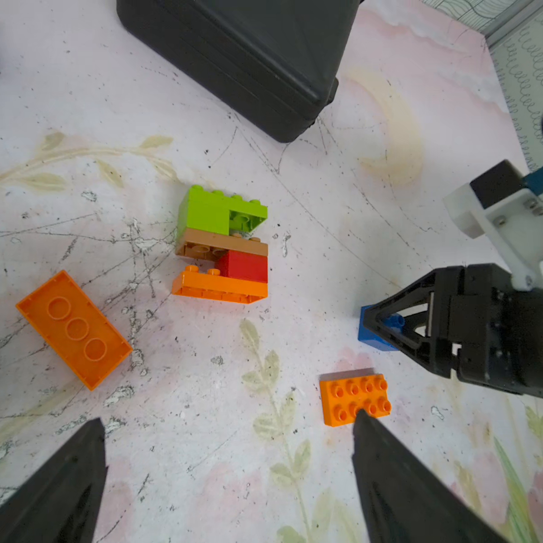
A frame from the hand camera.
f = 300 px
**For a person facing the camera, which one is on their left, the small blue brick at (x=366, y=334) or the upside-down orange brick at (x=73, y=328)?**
the small blue brick

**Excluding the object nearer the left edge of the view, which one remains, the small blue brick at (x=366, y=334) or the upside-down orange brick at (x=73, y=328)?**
the small blue brick

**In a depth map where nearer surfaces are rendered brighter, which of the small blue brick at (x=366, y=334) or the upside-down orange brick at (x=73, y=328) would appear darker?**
the small blue brick

